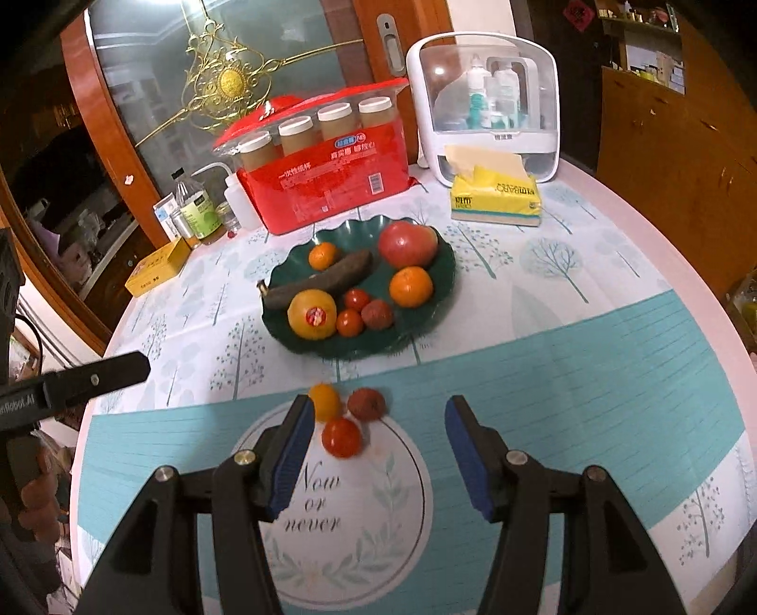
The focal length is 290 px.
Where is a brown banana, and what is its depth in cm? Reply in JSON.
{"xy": [322, 280], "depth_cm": 32.6}
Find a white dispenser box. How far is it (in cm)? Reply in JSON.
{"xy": [483, 104], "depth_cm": 39.7}
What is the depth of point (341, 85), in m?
0.482
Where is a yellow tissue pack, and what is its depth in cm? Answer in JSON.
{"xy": [495, 198], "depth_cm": 36.0}
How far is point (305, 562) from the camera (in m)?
0.175
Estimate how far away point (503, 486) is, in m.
0.068
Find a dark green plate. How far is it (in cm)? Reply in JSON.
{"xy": [426, 317], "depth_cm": 28.1}
